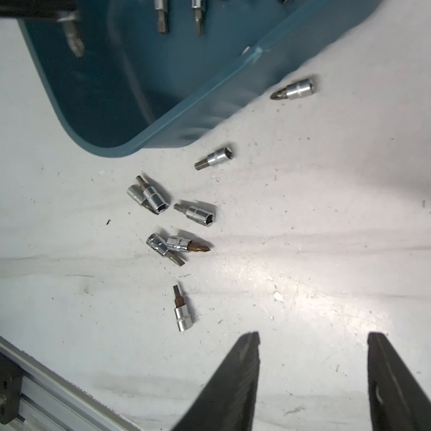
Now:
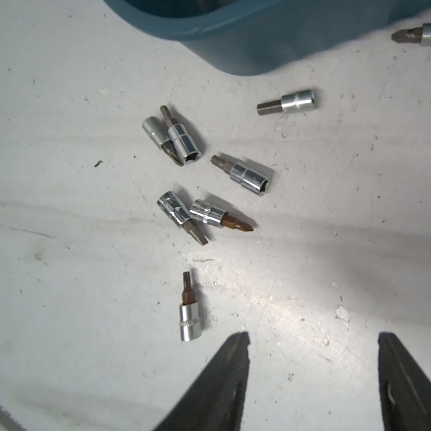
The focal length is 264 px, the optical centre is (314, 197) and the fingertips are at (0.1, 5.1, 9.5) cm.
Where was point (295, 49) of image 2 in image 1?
[205, 125]
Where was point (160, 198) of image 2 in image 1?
[147, 239]
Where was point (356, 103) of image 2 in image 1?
[259, 148]
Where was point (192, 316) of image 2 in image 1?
[183, 313]
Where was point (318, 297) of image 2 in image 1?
[260, 288]
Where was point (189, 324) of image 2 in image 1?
[182, 319]
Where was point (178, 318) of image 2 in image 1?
[175, 316]
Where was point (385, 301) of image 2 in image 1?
[303, 283]
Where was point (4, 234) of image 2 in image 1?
[63, 279]
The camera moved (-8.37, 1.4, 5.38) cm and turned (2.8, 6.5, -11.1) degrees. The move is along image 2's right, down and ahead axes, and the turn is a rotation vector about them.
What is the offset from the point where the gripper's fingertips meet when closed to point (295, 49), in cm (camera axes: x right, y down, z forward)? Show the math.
Same point in image 1: (205, 125)
Lens distortion: small
With the camera's turn undone = (205, 125) rotated by (-2.8, -6.5, 11.1) degrees = (186, 112)
Shift in x = 186 - 295 = -109 px
Pixels from centre = 186 - 314 = -128 px
Depth = (focal length * move right - pixels from centre * move ahead) / shift = (264 * (-8.37) - (-128) * 5.38) / (-109) = (-2209.68 - (-688.64)) / (-109) = -1521.04 / (-109) = 14.0 cm
Right of the camera: about -1.0 cm
Down from the camera: about -7.4 cm
From the fingertips = (right, down, depth) - fingertips = (-1.0, -7.4, 14.0) - (0.1, 5.1, 9.5) = (-1.1, -12.5, 4.5) cm
Would closing now pinch that exact spot? no
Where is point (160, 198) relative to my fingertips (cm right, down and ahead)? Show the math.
Same point in image 1: (147, 239)
Lens distortion: small
With the camera's turn undone = (147, 239) rotated by (-2.8, -6.5, 11.1) degrees = (94, 217)
Shift in x = 94 - 160 = -66 px
Pixels from centre = 94 - 314 = -220 px
Depth = (focal length * move right - pixels from centre * move ahead) / shift = (264 * (-8.37) - (-220) * 5.38) / (-66) = (-2209.68 - (-1183.6)) / (-66) = -1026.08 / (-66) = 15.5 cm
Right of the camera = (x - centre x) * depth / focal length = (160 - 314) * 15.5 / 264 = -9.0 cm
Down from the camera = (y - centre y) * depth / focal length = (198 - 197) * 15.5 / 264 = 0.1 cm
From the fingertips = (right, down, depth) - fingertips = (-9.0, 0.1, 15.5) - (0.1, 5.1, 9.5) = (-9.1, -5.0, 6.0) cm
Would closing now pinch that exact spot? no
